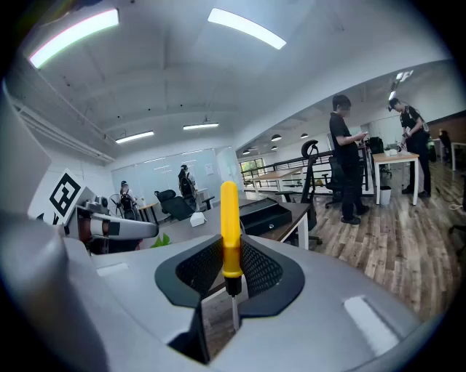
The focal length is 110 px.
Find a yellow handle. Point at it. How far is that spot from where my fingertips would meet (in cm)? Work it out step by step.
Where the fingertips would meet: pixel (226, 234), depth ≈ 10.7 cm
Yellow handle: pixel (228, 192), depth ≈ 11.6 cm
Forward = object depth - fingertip depth = 11.6 - 10.7 = 0.9 cm
Right of the fingertips ≈ 0.2 cm
Down from the fingertips ≈ -4.3 cm
Total distance = sqrt(forward^2 + right^2 + down^2) = sqrt(0.9^2 + 0.2^2 + (-4.3)^2) = 4.4 cm
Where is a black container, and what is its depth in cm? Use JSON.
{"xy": [261, 216], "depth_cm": 58.7}
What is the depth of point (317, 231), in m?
1.25
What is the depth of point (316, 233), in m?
1.23
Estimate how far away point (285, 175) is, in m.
2.13
